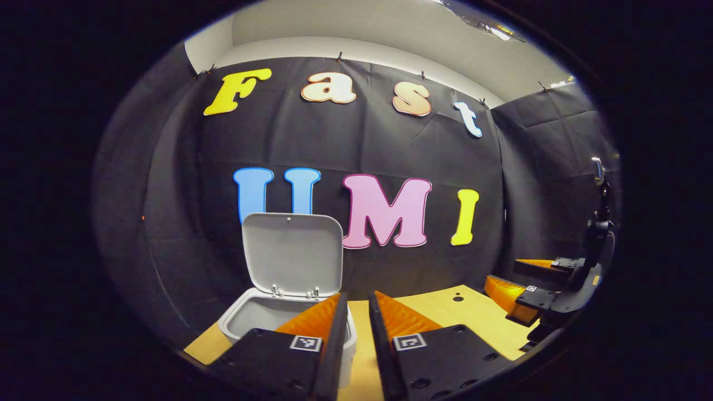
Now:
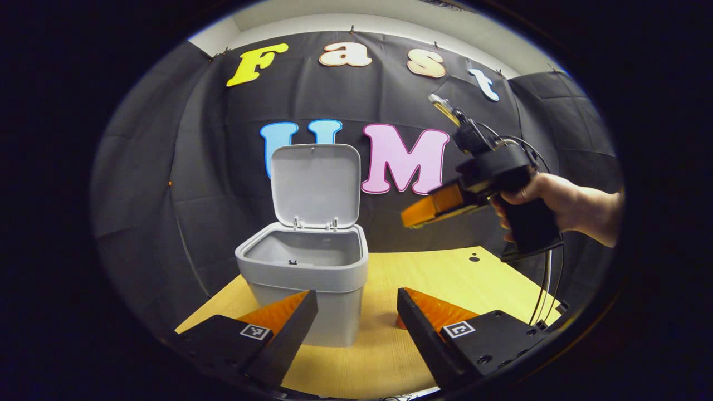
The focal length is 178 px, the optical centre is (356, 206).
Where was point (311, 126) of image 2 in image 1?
[287, 174]
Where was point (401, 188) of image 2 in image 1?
[382, 242]
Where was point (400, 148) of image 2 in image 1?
[382, 201]
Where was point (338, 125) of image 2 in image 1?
[317, 174]
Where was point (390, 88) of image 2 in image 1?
[373, 130]
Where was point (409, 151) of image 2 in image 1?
[390, 204]
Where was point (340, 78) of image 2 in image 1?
[321, 117]
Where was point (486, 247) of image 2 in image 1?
[469, 284]
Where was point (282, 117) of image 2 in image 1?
[257, 162]
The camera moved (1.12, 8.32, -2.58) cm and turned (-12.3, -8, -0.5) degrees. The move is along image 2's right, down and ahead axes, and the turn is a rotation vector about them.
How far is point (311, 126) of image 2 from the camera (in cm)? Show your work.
Match in image 1: (287, 174)
Lens distortion: too large to triangulate
Depth by eye ~ 57.8 cm
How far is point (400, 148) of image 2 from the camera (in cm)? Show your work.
Match in image 1: (382, 201)
Lens distortion: too large to triangulate
Depth by eye ~ 62.8 cm
